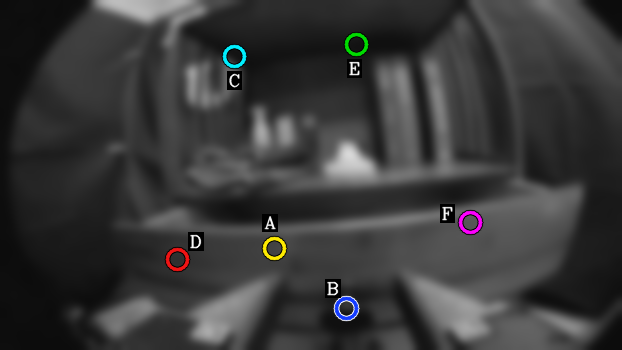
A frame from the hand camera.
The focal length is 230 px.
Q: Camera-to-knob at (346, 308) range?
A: about 0.121m
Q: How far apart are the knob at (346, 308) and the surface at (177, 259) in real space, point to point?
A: about 0.161m
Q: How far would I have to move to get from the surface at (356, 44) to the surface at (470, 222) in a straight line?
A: about 0.575m
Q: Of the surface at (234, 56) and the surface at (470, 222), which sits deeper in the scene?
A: the surface at (234, 56)
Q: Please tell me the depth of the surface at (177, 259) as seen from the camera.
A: about 0.177m
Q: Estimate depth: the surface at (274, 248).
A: about 0.158m
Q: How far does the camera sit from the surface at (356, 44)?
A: about 0.503m
